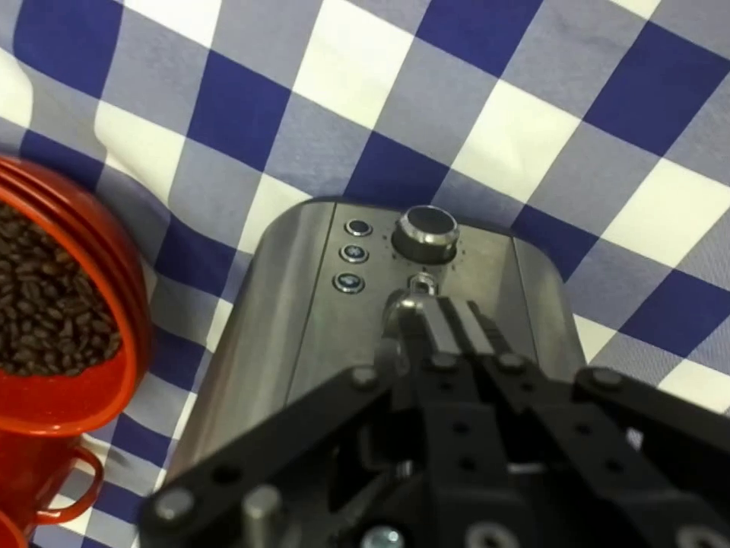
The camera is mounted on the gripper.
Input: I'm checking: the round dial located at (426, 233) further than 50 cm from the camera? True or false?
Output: false
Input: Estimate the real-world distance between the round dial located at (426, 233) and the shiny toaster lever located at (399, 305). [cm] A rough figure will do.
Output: 4 cm
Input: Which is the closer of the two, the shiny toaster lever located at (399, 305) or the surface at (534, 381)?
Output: the surface at (534, 381)
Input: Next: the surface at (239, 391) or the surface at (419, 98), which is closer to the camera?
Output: the surface at (239, 391)
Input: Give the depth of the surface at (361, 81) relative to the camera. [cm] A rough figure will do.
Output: 24 cm
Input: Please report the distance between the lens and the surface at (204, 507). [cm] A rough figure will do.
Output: 8 cm
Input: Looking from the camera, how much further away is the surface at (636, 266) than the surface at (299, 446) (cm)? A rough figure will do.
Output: 17 cm
